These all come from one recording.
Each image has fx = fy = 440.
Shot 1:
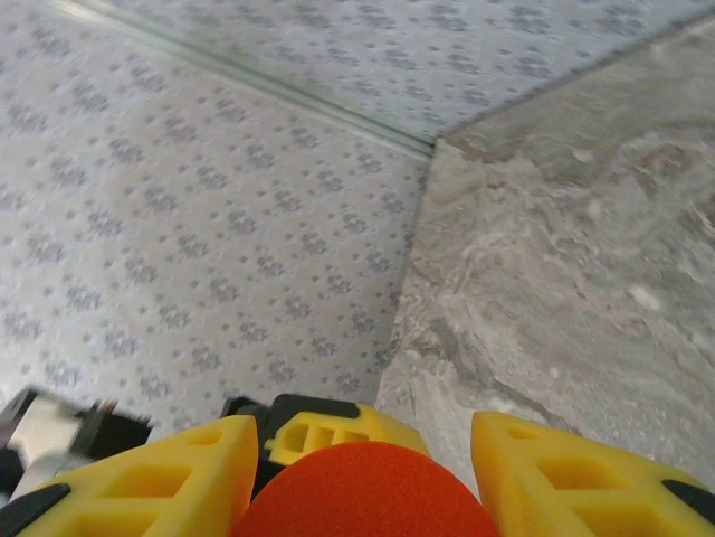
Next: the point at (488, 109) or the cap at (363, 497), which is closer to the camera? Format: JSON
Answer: {"result": "cap at (363, 497)"}
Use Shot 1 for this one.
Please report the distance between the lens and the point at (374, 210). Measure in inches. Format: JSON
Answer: {"result_in": 32.3}
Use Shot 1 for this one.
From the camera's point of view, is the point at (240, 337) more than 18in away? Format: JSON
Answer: {"result": true}
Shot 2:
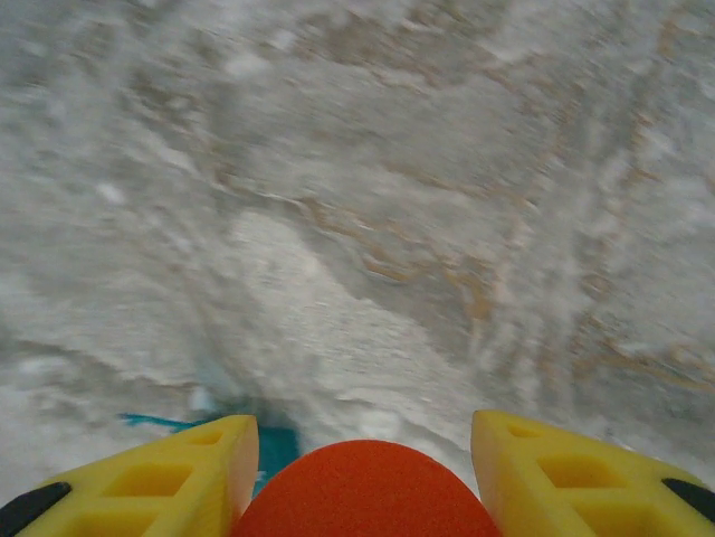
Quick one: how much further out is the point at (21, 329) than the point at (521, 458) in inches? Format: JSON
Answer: {"result_in": 13.4}
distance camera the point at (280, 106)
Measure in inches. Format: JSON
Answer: {"result_in": 10.2}
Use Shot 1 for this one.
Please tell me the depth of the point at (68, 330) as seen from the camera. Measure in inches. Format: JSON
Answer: {"result_in": 25.4}
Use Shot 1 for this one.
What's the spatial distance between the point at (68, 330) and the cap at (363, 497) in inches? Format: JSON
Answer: {"result_in": 27.9}
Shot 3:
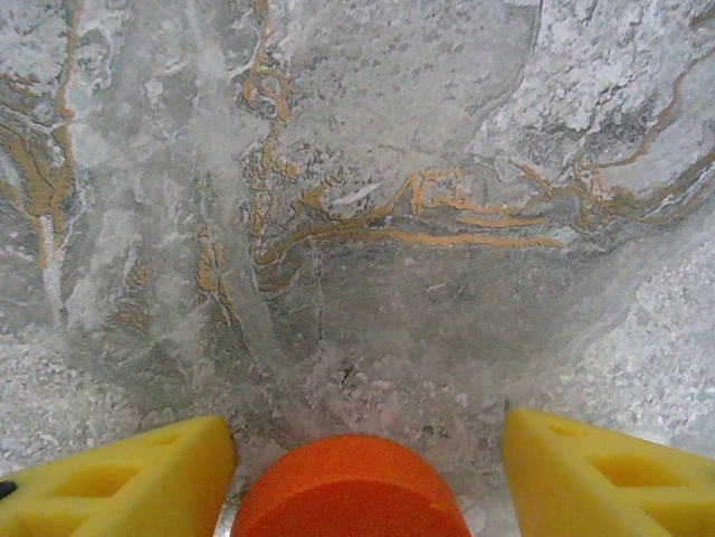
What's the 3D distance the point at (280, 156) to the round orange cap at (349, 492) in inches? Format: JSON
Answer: {"result_in": 2.6}
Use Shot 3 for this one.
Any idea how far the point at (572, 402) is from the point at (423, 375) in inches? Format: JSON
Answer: {"result_in": 1.4}
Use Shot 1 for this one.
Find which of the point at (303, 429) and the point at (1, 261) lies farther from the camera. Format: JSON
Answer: {"result": "point at (1, 261)"}
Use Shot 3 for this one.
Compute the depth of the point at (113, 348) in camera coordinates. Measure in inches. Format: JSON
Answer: {"result_in": 3.6}
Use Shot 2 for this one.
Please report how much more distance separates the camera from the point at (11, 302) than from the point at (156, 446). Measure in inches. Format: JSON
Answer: {"result_in": 13.5}
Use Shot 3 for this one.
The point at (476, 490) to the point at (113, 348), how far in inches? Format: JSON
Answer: {"result_in": 3.4}
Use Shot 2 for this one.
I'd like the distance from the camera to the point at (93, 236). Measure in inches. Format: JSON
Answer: {"result_in": 13.9}
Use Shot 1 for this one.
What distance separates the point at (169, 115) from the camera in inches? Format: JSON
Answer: {"result_in": 27.0}
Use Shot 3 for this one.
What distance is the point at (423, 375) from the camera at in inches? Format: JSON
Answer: {"result_in": 3.8}
